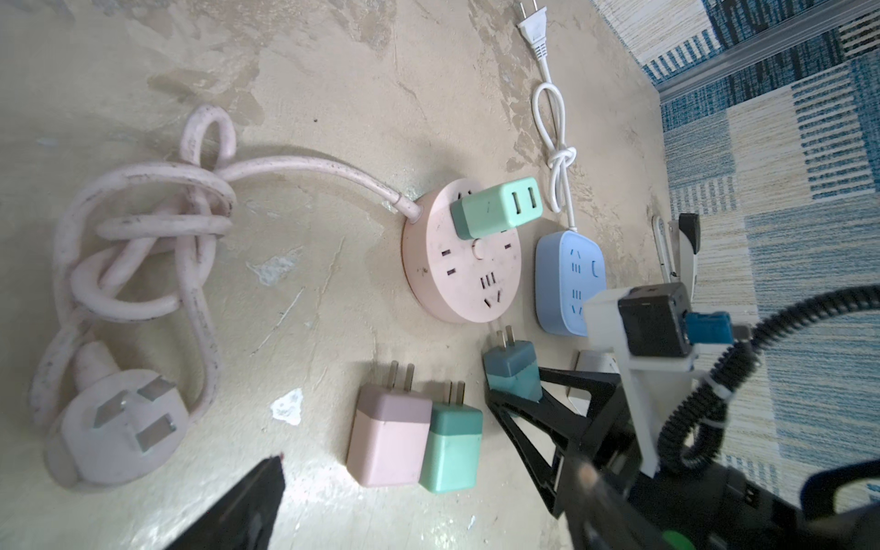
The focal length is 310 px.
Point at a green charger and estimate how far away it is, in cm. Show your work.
Location: (495, 206)
Endpoints: (452, 221), (540, 197)
Size in pixels = √((540 − 452)² + (221 − 197)²) = 91 px
True size ≈ 5.8 cm
Distance = focal length × true size ÷ size in pixels = 310 × 5.8 ÷ 91 = 19.8 cm
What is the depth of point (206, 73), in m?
0.160
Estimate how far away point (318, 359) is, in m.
0.178
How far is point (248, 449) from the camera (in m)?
0.153
